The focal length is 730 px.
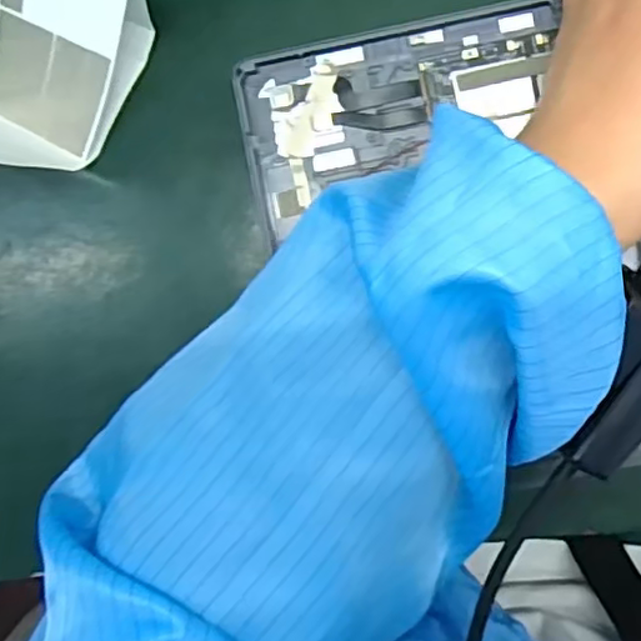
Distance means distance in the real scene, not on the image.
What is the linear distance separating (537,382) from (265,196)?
134mm

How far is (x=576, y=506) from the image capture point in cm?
28.8

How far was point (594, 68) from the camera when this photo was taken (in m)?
0.202

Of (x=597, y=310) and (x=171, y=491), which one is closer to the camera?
(x=597, y=310)

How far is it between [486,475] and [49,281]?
20.4 cm

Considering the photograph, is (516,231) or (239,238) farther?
(239,238)

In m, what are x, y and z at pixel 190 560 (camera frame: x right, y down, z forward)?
(-0.035, 0.065, 0.222)

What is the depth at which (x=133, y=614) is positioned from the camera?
0.218 m

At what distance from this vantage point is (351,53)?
27.4 cm

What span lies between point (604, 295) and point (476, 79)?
11.7cm

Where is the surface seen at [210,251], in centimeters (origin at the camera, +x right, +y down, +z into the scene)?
(-4.5, -3.1, 31.8)

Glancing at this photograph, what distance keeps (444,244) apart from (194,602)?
12.0 centimetres

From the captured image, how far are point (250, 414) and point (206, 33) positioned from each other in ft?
0.575

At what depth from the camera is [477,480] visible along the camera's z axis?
0.219 m

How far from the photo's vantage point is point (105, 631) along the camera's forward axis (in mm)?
220

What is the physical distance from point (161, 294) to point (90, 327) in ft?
0.108

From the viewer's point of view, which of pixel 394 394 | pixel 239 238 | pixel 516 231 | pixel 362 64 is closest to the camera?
pixel 516 231

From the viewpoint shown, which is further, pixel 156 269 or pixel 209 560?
pixel 156 269

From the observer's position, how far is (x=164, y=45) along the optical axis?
31.3cm

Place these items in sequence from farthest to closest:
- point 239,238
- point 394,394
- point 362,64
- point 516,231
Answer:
1. point 239,238
2. point 362,64
3. point 394,394
4. point 516,231

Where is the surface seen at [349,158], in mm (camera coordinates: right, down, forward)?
(11, -63, 276)

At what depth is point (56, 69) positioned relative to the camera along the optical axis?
30.8 centimetres

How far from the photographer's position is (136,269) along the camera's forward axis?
322mm
